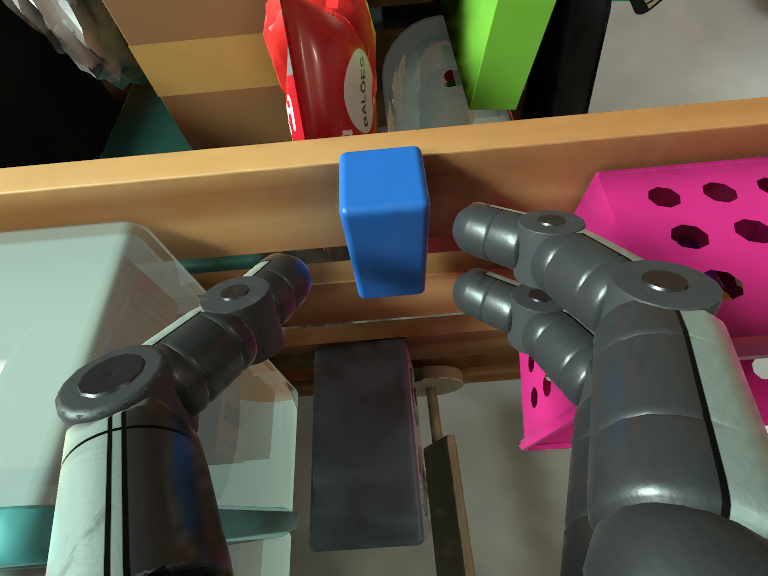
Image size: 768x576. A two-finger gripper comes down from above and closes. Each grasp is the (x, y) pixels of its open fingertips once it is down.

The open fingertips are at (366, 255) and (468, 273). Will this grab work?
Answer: No

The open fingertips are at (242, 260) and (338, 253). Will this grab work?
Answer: No

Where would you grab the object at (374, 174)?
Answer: [[322, 219], [448, 209]]

